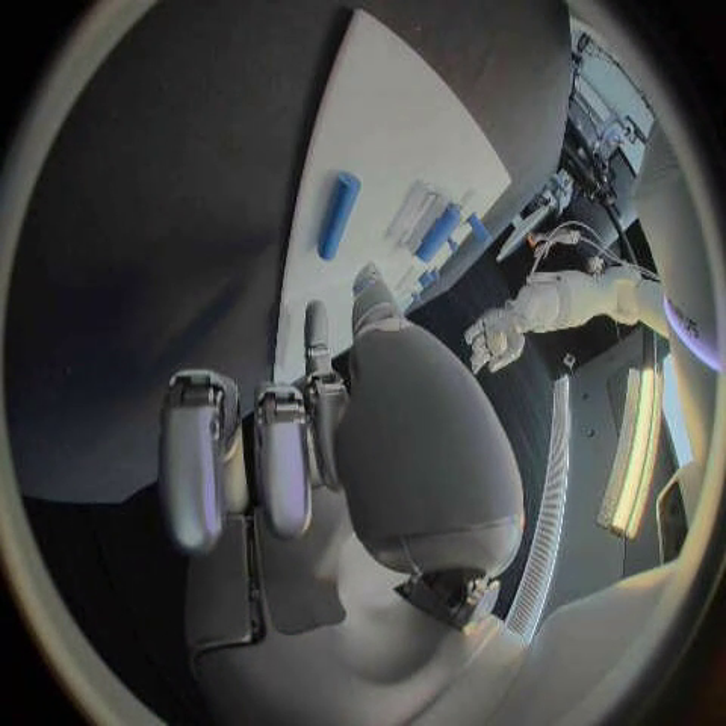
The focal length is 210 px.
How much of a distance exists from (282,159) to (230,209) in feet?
0.109

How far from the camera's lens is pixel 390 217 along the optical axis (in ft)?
0.558

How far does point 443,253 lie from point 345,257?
0.809 ft

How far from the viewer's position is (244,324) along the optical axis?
0.160 metres

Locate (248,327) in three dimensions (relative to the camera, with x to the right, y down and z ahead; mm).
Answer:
(-99, -26, 169)

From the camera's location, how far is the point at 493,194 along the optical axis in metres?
0.257

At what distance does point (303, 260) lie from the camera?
0.147 metres

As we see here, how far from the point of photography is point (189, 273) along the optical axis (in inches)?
3.50

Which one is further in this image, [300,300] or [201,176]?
[300,300]

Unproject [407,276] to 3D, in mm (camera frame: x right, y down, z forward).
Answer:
(83, -116, 322)

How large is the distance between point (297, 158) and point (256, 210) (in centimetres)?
3.2

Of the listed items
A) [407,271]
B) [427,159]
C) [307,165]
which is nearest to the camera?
[307,165]

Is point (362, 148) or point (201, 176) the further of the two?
point (362, 148)

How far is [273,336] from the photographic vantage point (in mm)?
211

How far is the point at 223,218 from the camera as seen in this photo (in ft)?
0.269

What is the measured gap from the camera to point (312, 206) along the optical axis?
111 mm

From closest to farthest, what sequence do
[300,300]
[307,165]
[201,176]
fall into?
[201,176], [307,165], [300,300]

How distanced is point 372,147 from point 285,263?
91mm

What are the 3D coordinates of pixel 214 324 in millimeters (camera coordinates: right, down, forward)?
(-111, -24, 133)

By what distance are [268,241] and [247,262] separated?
1.8 cm

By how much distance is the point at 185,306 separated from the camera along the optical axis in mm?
101

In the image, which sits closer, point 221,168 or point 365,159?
point 221,168

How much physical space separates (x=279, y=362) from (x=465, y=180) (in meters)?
0.302
